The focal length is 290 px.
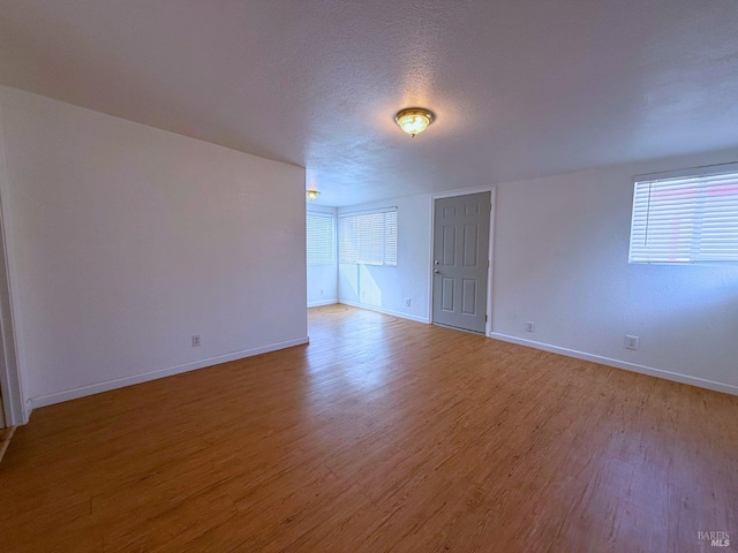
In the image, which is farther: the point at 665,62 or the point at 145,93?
the point at 145,93

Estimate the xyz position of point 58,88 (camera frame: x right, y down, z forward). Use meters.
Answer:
(-2.10, -1.27, 1.94)

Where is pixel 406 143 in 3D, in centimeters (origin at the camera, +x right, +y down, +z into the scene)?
(35, -125, 270)

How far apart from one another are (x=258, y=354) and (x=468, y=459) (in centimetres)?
257

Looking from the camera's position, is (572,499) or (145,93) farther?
(145,93)

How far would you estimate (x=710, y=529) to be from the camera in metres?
1.33

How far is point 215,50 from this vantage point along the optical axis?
151cm

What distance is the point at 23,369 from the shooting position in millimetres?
2084

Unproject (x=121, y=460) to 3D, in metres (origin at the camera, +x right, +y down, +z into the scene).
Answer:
(-1.47, 1.09, 1.70)

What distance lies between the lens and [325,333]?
4383 millimetres

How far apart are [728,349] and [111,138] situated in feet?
18.8

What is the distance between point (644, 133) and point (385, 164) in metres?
2.27

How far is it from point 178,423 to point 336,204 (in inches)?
196

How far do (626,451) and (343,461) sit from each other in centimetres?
182

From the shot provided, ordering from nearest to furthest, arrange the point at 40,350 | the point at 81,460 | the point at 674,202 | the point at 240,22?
the point at 240,22 → the point at 81,460 → the point at 40,350 → the point at 674,202

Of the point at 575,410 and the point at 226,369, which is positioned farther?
the point at 226,369

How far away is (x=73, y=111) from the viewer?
221 centimetres

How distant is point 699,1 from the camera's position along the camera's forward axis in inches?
45.2

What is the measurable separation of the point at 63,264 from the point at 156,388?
1.24 meters

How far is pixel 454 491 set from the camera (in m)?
1.51

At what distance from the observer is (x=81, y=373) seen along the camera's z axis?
2367mm

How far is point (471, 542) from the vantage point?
1.25m

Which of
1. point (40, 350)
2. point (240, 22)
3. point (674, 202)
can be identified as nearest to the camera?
point (240, 22)
